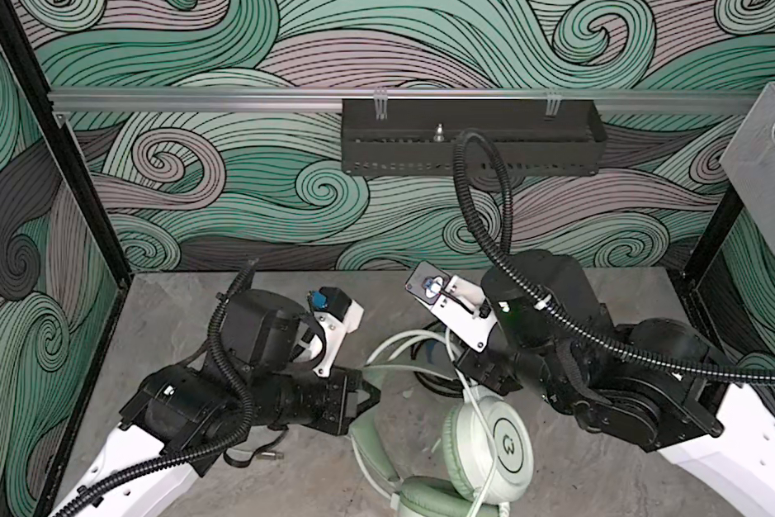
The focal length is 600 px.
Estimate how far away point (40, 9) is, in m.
0.887
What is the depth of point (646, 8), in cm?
89.4
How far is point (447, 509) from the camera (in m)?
0.543
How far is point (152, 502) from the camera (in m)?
0.451
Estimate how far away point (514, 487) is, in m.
0.542
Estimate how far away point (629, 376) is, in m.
0.398
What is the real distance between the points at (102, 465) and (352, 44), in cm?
72.9
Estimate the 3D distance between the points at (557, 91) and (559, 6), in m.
0.130
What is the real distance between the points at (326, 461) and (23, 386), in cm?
49.4
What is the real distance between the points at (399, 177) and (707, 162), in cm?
56.6
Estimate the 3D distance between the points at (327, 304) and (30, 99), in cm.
69.4
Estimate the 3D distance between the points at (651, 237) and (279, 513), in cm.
91.3
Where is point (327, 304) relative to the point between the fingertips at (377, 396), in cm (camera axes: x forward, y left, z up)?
-7.3, 5.2, 10.4
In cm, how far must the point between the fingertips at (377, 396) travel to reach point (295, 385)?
14.1
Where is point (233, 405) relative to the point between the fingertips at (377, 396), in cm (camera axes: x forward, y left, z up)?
-20.6, 11.6, 1.7
